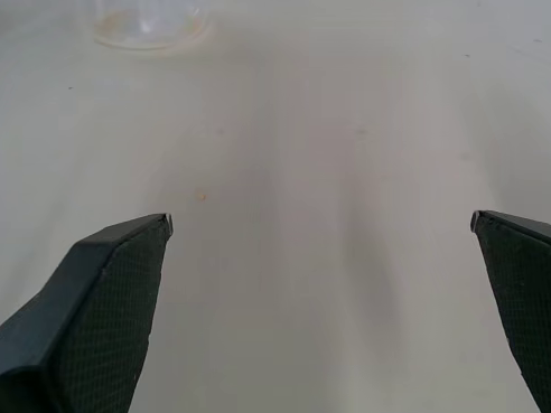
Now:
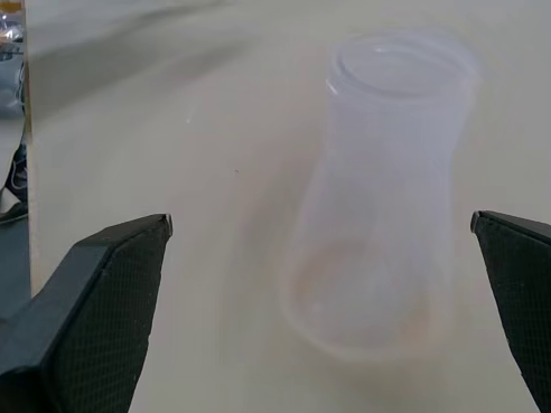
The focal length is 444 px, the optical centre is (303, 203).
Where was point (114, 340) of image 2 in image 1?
on the gripper
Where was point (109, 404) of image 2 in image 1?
on the gripper
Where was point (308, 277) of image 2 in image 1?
hidden
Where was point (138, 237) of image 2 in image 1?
on the gripper
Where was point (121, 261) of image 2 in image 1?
on the gripper
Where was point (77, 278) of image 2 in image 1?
on the gripper
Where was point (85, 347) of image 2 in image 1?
on the gripper
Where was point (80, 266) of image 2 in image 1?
on the gripper
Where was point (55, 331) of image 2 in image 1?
on the gripper
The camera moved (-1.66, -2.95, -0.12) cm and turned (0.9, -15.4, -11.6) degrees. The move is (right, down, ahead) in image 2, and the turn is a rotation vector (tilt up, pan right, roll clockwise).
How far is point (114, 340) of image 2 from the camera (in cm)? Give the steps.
Match in image 1: it moves with the camera, so can't triangulate
Depth by eye ≈ 7.0 cm
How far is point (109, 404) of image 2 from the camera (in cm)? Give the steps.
Match in image 1: it moves with the camera, so can't triangulate
Depth by eye ≈ 6.8 cm
